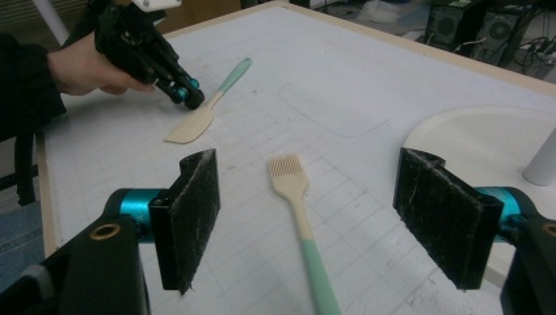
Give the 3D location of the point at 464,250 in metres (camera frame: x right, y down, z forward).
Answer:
(0.046, 0.023, 0.070)

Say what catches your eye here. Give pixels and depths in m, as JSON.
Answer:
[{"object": "brush", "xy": [298, 210], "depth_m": 0.239}]

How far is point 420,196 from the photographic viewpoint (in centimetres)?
8.8

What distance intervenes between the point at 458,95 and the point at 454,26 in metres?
1.34

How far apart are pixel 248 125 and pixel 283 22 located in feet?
1.12

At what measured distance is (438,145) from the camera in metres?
0.27

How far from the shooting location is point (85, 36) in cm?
34.0

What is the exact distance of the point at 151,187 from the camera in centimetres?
28.1

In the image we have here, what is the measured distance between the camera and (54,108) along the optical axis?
0.35 m

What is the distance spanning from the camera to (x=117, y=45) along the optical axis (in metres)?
0.31

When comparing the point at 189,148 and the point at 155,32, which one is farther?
the point at 155,32

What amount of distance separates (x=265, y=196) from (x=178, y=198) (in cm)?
18.9

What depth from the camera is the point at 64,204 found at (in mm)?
276

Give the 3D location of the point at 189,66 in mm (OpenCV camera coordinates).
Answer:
(-148, -150, 473)

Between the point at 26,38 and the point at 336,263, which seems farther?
the point at 26,38

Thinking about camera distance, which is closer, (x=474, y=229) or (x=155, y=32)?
(x=474, y=229)

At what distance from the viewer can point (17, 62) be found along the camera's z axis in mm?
317

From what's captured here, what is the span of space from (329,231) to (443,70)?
0.30 metres
